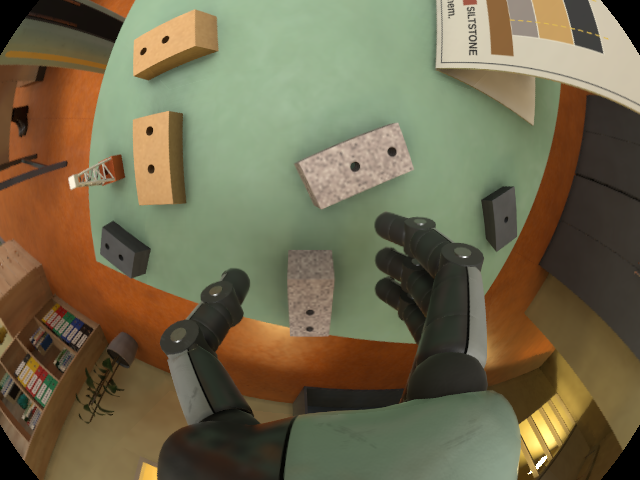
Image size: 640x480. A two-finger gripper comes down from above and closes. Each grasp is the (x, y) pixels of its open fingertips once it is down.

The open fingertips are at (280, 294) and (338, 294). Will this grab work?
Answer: Yes

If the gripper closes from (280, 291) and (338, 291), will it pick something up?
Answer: Yes

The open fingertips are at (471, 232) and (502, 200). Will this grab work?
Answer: No

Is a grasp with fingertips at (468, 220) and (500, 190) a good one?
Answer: No

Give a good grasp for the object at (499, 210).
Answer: [[480, 232], [509, 183]]

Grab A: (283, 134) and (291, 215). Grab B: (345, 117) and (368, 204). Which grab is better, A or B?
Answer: B

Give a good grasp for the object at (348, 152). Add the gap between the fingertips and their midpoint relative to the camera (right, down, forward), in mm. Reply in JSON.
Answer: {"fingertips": [[338, 130], [365, 196]], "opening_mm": 71, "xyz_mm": [31, -73, 204]}

